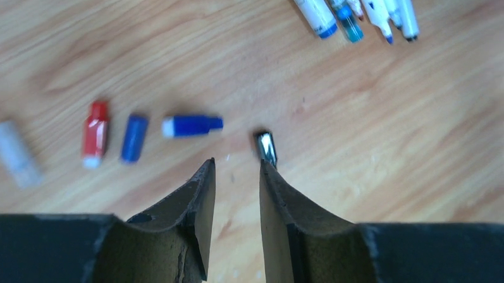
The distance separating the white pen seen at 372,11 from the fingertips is 147 millimetres.
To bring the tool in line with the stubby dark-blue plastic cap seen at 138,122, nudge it left.
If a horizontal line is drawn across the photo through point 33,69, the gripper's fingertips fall below it.
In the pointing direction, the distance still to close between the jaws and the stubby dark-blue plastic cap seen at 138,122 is 33 millimetres.
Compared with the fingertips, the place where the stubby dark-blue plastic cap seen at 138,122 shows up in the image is higher.
